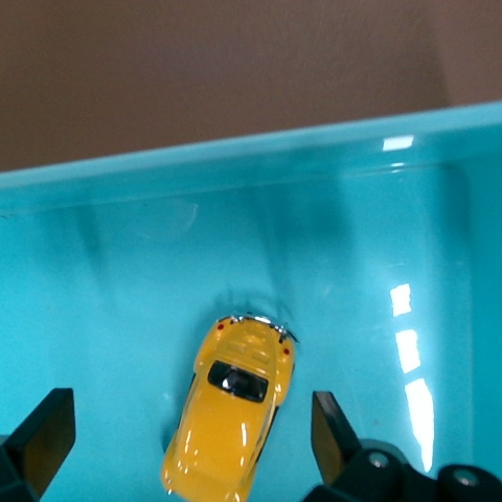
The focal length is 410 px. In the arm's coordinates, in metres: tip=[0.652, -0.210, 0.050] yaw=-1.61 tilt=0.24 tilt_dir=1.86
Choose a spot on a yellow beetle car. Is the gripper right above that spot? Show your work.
Yellow beetle car: at (245, 361)
Spot straight below the gripper: (209, 375)
Error right in the image ≈ 0.016 m
Error up in the image ≈ 0.007 m
Image right, in the arm's axes = (cos(yaw), sin(yaw)) = (cos(-1.61), sin(-1.61)) = (-0.039, -0.999)
Image up, in the arm's axes = (-sin(yaw), cos(yaw)) = (0.999, -0.039)
Move = error right · image right + error up · image up = 0.016 · (-0.039, -0.999) + 0.007 · (0.999, -0.039) = (0.006, -0.016) m
Target = tip + move = (0.652, -0.210) + (0.006, -0.016) = (0.658, -0.226) m
Length of the move = √(0.006² + (-0.016)²) = 0.017 m
Lined up (within 0.02 m)? 0.017 < 0.02, so yes
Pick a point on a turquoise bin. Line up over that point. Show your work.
Turquoise bin: at (393, 237)
Spot straight below the gripper: (209, 375)
Error right in the image ≈ 0.080 m
Error up in the image ≈ 0.060 m
Image right, in the arm's axes = (cos(yaw), sin(yaw)) = (cos(-1.61), sin(-1.61)) = (-0.039, -0.999)
Image up, in the arm's axes = (-sin(yaw), cos(yaw)) = (0.999, -0.039)
Move = error right · image right + error up · image up = 0.080 · (-0.039, -0.999) + 0.060 · (0.999, -0.039) = (0.057, -0.082) m
Target = tip + move = (0.652, -0.210) + (0.057, -0.082) = (0.709, -0.292) m
Length of the move = √(0.057² + (-0.082)²) = 0.100 m
Lined up already (within 0.02 m)? 0.100 ≥ 0.02, so no
